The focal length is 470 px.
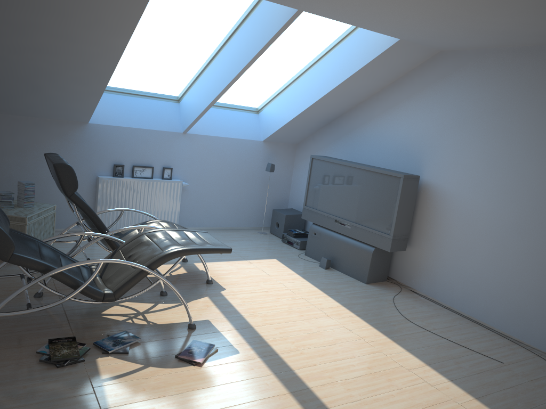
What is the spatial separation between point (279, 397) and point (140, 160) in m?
4.47

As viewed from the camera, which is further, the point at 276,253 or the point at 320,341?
the point at 276,253

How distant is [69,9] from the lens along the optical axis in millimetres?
4122

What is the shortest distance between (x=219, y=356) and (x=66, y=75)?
11.4 feet

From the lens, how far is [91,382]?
125 inches

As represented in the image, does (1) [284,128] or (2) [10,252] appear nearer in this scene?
(2) [10,252]

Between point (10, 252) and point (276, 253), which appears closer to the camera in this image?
point (10, 252)

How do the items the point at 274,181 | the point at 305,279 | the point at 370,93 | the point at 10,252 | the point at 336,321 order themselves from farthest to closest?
the point at 274,181 → the point at 370,93 → the point at 305,279 → the point at 336,321 → the point at 10,252

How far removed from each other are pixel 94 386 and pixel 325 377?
1.67 metres

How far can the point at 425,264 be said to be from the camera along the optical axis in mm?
5772

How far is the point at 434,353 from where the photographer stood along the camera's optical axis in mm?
4292

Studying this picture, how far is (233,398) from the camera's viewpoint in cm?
320

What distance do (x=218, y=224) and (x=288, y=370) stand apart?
14.0 feet

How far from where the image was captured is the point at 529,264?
4.69 meters

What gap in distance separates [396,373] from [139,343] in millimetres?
2085

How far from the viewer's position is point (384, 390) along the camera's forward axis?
3.57 m

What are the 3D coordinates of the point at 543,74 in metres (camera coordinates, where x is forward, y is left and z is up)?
(4.61, -2.64, 1.27)

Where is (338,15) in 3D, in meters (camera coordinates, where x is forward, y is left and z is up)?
(4.55, -0.63, 1.82)

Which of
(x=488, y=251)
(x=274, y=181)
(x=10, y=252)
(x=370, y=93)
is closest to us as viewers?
(x=10, y=252)

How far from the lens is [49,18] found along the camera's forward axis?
4.20 meters

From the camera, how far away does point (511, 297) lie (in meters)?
4.84

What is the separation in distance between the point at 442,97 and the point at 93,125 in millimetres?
4495

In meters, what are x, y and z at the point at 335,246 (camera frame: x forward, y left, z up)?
(6.42, -0.84, -0.57)
